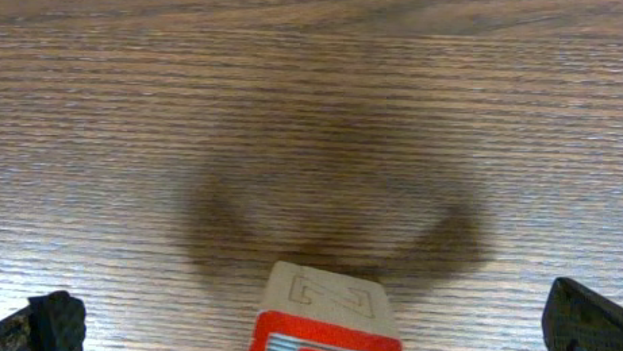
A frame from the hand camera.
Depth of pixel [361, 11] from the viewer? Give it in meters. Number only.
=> 0.110
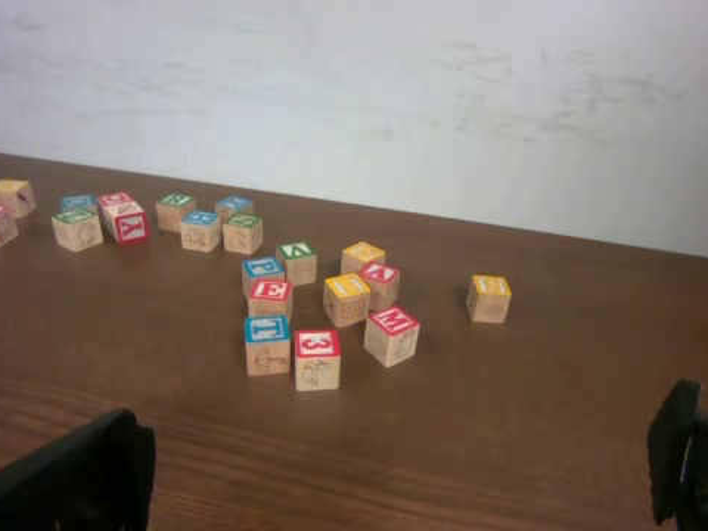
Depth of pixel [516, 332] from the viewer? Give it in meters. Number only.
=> 0.415
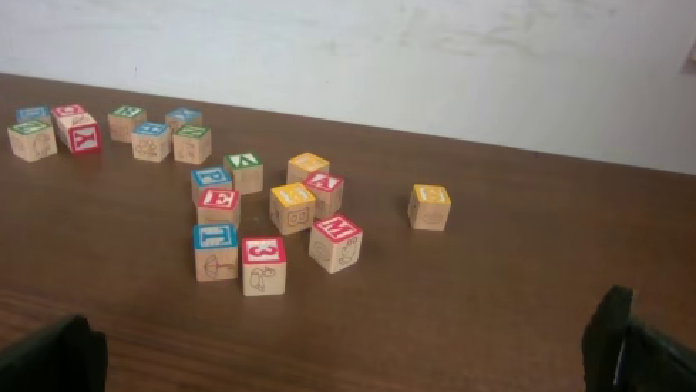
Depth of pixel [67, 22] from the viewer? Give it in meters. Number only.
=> 0.583
